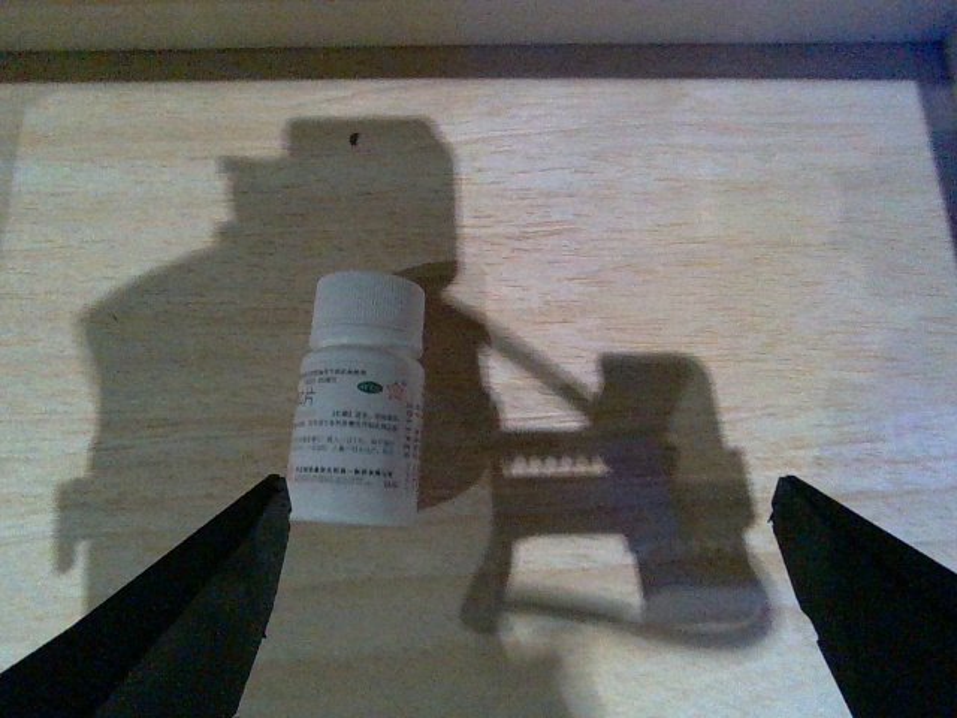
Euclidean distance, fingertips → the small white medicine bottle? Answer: 51 millimeters
